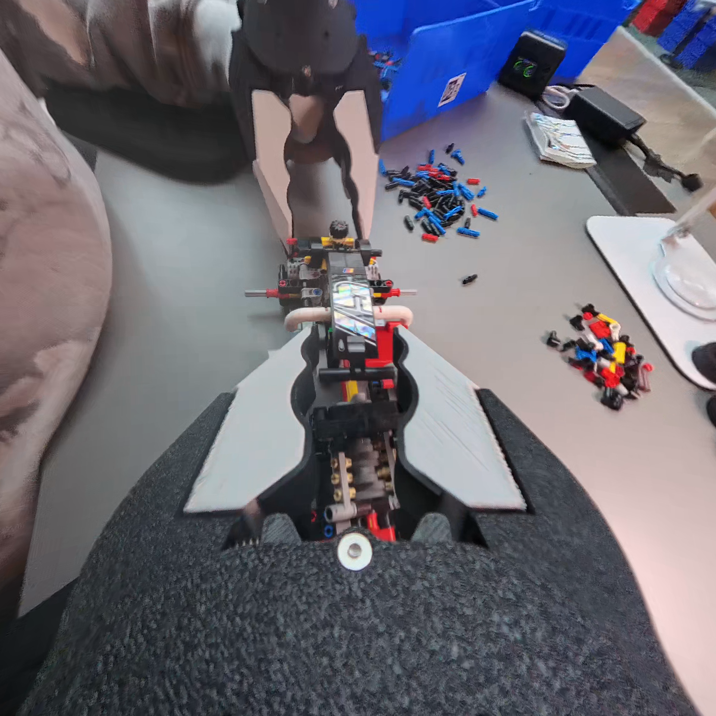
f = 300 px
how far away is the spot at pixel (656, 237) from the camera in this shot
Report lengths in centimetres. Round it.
37
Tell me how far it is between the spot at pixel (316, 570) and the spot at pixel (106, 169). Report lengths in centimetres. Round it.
37
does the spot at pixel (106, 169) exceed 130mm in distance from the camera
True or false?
true
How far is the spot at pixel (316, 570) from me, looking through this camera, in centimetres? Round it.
5
